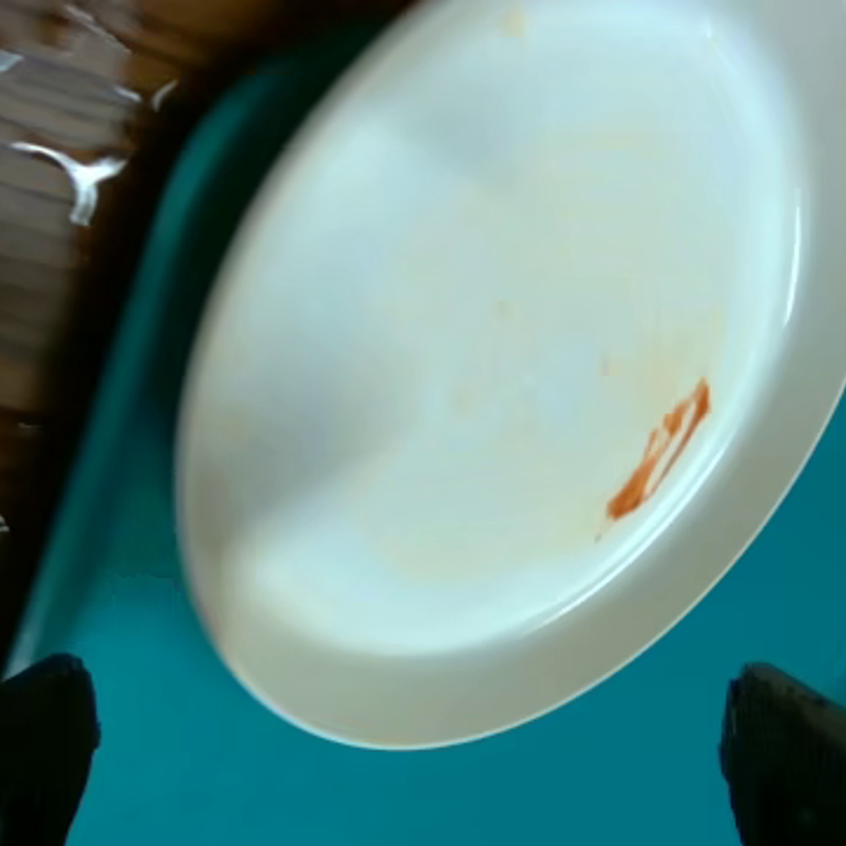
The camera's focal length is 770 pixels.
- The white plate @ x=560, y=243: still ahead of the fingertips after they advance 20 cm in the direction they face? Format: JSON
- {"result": false}
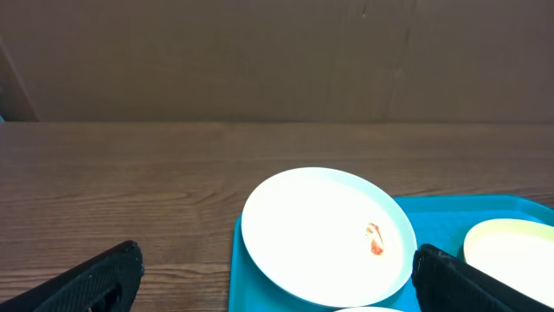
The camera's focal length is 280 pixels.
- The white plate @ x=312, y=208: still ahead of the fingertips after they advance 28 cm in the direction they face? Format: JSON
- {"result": false}
